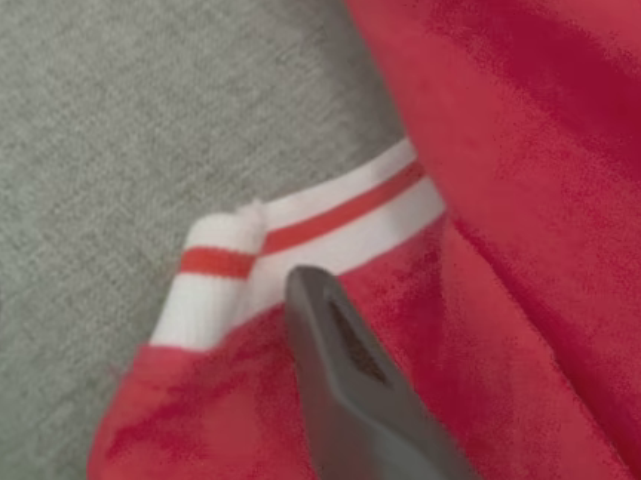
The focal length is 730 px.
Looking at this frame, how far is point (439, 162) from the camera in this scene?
0.400 ft

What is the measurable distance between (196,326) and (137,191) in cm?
3.2

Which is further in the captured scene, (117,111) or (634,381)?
(117,111)

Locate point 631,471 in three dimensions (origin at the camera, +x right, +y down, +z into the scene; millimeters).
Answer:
(40, 30, 103)

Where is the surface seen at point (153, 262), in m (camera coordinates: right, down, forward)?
(-0.027, 0.004, 0.117)

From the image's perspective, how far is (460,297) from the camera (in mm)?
113

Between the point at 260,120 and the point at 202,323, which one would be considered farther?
the point at 260,120

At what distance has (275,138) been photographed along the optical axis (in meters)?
0.135

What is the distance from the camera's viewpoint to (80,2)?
14.2 cm

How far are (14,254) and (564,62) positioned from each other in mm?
90

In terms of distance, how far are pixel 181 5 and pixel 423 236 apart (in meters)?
0.069

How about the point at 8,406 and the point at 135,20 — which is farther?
the point at 135,20

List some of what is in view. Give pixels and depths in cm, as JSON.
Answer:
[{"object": "striped cuff", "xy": [290, 242], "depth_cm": 12.2}]

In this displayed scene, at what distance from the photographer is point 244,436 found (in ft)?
0.336

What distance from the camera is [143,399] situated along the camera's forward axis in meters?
0.099

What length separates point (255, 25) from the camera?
0.484 feet

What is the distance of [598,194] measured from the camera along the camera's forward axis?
116mm

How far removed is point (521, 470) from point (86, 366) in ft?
0.204
